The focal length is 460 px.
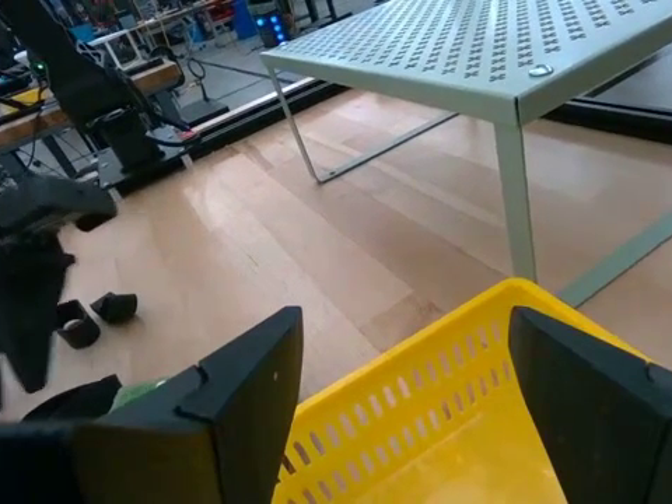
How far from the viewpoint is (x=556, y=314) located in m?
0.176

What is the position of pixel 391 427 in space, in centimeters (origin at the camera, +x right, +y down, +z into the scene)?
(2.4, 7.5, 19.4)

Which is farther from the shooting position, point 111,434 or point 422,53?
point 422,53

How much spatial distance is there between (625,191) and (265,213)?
0.320 m

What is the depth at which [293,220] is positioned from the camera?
433 mm

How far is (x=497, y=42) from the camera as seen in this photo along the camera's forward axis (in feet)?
0.733

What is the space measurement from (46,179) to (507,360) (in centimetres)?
24.9

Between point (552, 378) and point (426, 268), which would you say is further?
point (426, 268)

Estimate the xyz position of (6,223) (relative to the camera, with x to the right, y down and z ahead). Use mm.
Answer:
(-174, -15, 252)

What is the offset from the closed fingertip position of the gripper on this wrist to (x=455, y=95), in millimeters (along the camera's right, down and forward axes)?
(34, -86, 85)

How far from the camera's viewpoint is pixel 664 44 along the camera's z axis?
18.5cm

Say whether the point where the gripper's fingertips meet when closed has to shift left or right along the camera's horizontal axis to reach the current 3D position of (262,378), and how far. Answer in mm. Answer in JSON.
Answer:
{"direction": "left", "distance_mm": 31}

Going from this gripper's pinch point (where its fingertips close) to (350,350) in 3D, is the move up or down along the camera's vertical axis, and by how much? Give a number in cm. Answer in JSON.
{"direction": "down", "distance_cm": 4.1}

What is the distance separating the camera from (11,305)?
273 millimetres

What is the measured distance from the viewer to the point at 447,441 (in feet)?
0.668

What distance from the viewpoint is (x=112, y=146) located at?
64.9 centimetres

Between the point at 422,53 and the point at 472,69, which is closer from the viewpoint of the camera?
the point at 472,69

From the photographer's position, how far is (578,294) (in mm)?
248

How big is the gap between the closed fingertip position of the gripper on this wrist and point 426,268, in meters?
0.210

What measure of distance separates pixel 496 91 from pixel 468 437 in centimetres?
14.9

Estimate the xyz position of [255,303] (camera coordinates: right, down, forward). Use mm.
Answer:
(-59, 38, 345)

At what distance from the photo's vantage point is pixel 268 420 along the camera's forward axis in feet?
0.266

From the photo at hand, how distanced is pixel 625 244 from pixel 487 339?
13.7 centimetres

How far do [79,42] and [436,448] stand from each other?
24.38 inches

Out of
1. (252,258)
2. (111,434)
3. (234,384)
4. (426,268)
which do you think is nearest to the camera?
(111,434)

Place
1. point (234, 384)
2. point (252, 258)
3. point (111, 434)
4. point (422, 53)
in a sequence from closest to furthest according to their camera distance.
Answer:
point (111, 434) → point (234, 384) → point (422, 53) → point (252, 258)

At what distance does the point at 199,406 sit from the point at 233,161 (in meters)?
0.598
